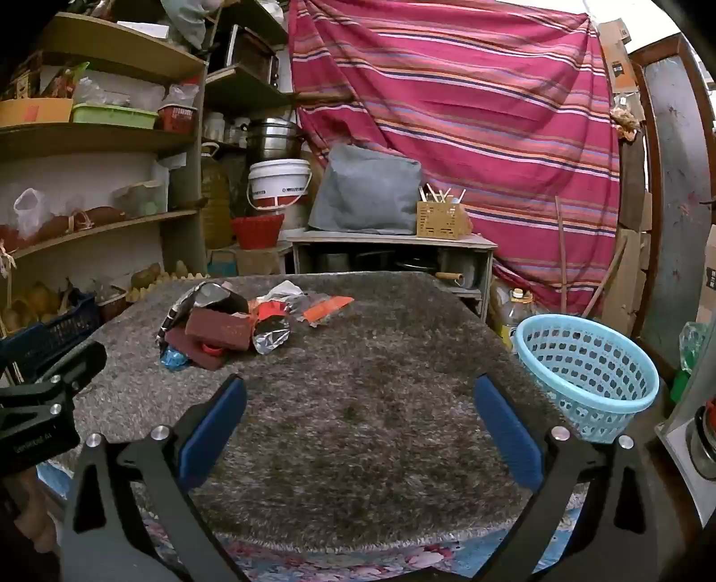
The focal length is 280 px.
[request] How far away does the spot at pixel <198, 263> sit from the point where this was shot? (in millimetres) No need to be exact.
[reply] ~969 mm
[request] The spot at pixel <283, 288> and the rug near <358, 425>: which of them is farther from the lens?
[reply] the spot at pixel <283, 288>
[request] Which of the spot at pixel <319, 386> or the spot at pixel <226, 494> is the shorter distance from the camera?
[reply] the spot at pixel <226, 494>
[request] Is distance camera to the spot at pixel <262, 193> smaller than 3000 mm? Return a boolean.
[reply] true
[request] I'd like to know which is nearer the camera: the spot at pixel <198, 288> or the spot at pixel <399, 280>.
[reply] the spot at pixel <198, 288>
[request] Estimate how far the rug near <358, 425> lies from the spot at pixel <226, 494> in the physical scene. (in millimetres) No need to be exact.
[reply] ~127 mm
